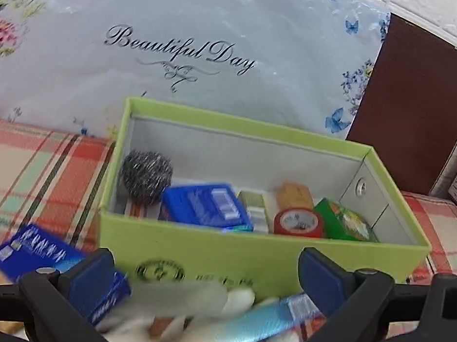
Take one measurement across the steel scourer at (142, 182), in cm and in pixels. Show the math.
Physical size ≈ 5.3 cm
Edge pixels: (134, 206), (154, 151)
Size in pixels = √((154 - 134)² + (206 - 151)²) = 59 px
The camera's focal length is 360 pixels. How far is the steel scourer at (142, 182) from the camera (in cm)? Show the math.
Distance from the camera = focal length × physical size / size in pixels = 360 × 5.3 / 59 = 32.3 cm
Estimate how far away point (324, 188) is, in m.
0.417
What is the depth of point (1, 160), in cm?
35.5
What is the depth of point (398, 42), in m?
0.394
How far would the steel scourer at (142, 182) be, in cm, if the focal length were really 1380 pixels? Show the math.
Distance from the camera = focal length × physical size / size in pixels = 1380 × 5.3 / 59 = 124.0 cm
